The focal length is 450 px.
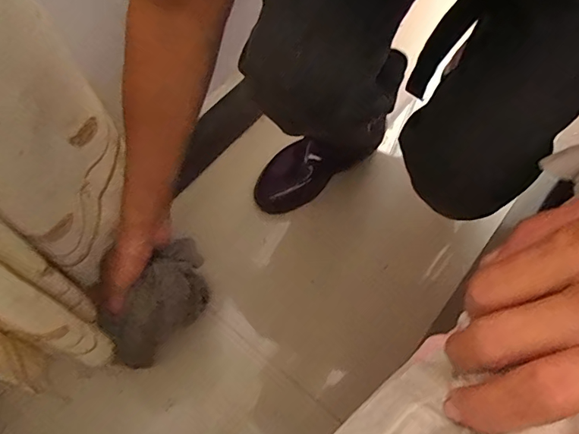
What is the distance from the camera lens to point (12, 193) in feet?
0.986

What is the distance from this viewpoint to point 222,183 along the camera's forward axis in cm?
72.2

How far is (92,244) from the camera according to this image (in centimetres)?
44.6

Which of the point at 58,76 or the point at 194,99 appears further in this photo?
the point at 194,99

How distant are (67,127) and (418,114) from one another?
35.9 cm

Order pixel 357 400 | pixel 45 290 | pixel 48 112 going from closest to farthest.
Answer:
pixel 48 112 < pixel 45 290 < pixel 357 400

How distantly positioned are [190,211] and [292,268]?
0.601 feet

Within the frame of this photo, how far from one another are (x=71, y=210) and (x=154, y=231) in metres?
0.094

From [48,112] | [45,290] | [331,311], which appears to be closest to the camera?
[48,112]

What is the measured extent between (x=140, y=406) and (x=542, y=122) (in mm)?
571

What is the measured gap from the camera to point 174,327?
51.1 cm

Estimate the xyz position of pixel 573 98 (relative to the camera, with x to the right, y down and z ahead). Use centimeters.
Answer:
(26.6, -11.2, 42.3)

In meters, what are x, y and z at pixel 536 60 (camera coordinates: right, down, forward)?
(0.229, -0.146, 0.419)

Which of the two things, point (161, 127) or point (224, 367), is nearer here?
point (161, 127)

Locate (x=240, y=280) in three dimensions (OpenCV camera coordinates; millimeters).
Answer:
(-75, 96, 674)

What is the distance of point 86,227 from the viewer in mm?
424

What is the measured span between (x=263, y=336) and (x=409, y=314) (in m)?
0.210

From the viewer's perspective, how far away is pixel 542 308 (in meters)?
0.151

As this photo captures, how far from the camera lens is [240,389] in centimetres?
60.6

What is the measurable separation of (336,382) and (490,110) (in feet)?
1.293

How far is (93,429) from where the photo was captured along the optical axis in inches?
22.20

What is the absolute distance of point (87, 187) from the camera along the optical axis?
1.365ft

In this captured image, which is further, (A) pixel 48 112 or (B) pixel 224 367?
(B) pixel 224 367
